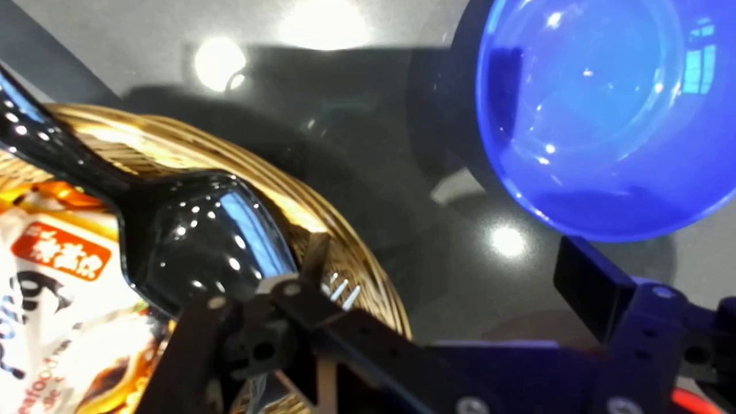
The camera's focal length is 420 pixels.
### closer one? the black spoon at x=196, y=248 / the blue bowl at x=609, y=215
the black spoon

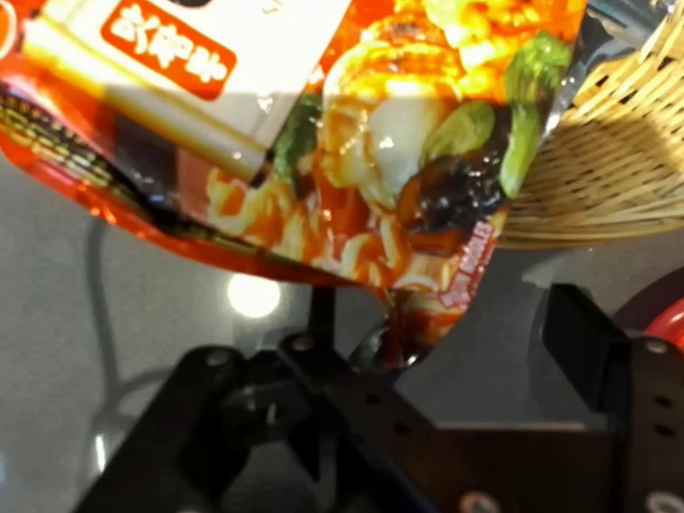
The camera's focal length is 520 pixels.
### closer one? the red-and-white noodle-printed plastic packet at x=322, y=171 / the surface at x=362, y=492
the surface at x=362, y=492

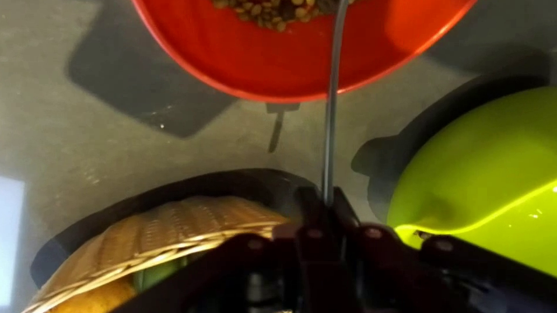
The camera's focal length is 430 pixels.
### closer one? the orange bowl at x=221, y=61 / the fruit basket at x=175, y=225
the orange bowl

